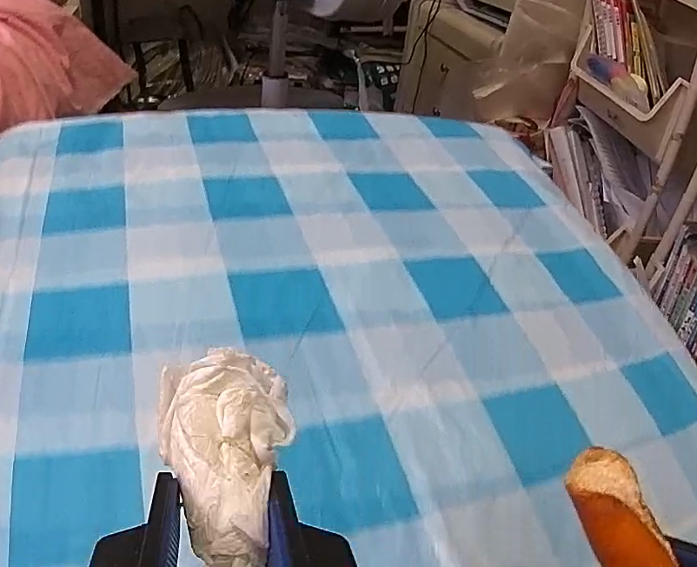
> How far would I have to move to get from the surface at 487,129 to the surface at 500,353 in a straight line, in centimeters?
About 32.4 centimeters, straight-line.
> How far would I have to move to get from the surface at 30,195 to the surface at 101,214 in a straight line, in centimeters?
About 6.4 centimeters, straight-line.
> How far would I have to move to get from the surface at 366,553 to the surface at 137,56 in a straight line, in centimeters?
About 152.0 centimeters, straight-line.
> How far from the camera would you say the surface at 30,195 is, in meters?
Estimated at 0.334 meters.
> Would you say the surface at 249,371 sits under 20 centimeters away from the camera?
Yes.
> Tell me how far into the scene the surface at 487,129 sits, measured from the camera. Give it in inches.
21.5 inches.
